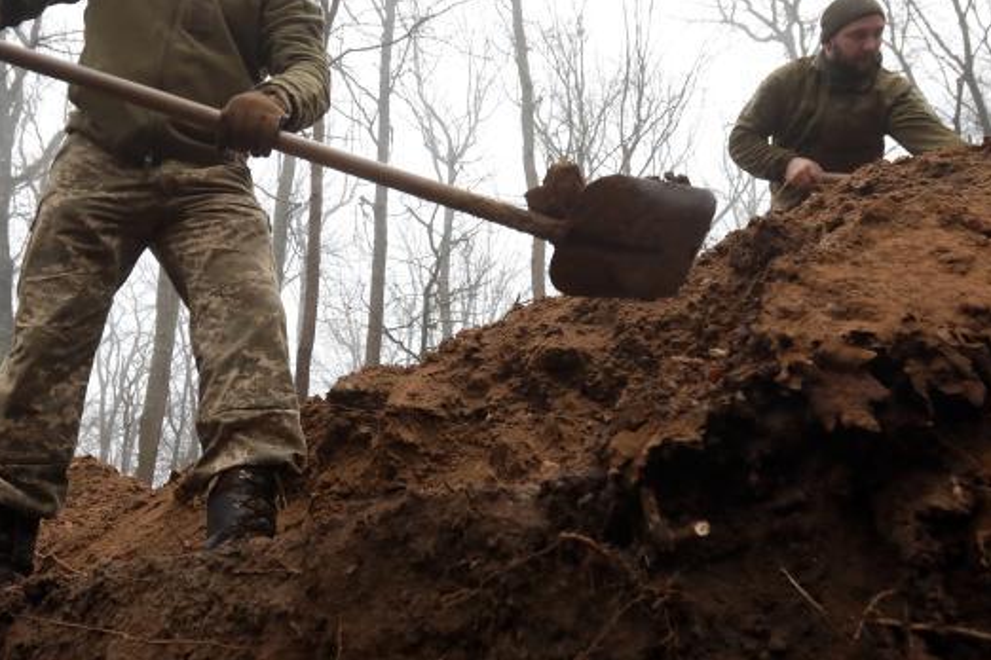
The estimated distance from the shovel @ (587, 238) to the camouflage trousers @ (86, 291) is 1.1m.
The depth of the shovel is 2.0m.
